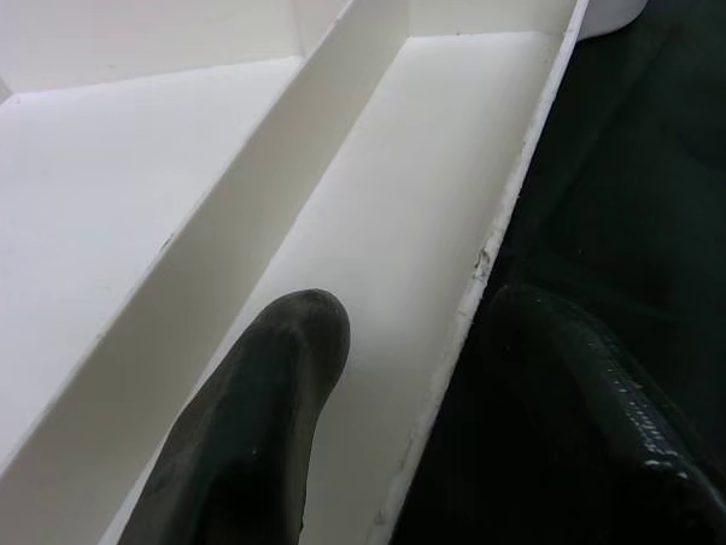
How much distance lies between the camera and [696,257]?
0.121 m

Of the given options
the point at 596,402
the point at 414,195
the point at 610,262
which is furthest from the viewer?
the point at 414,195

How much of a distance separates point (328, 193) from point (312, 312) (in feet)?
0.288

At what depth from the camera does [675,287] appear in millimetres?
117

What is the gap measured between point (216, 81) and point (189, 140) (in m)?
0.041

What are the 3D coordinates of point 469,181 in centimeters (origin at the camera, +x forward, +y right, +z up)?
(15.5, 3.4, 2.9)

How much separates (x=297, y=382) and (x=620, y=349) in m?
0.047

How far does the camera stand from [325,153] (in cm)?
16.7

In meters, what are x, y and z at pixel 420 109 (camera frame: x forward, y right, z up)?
(0.180, 0.021, 0.060)

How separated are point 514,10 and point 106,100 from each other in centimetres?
21.0

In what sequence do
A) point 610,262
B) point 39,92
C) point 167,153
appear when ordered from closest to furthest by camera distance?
point 610,262 < point 167,153 < point 39,92

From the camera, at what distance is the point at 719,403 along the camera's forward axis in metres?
0.099

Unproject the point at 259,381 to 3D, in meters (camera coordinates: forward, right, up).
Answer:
(0.064, -0.014, -0.014)

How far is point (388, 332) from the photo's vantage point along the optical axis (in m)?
0.123

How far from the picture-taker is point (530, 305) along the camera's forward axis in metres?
0.083

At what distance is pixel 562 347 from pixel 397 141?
11.8 centimetres

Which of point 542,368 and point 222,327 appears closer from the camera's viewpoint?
point 542,368

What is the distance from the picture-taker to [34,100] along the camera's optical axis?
28.6 centimetres

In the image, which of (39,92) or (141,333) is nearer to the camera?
(141,333)

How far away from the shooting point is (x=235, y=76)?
0.234 metres

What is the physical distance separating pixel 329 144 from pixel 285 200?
0.030 meters

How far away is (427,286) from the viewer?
13.3 cm
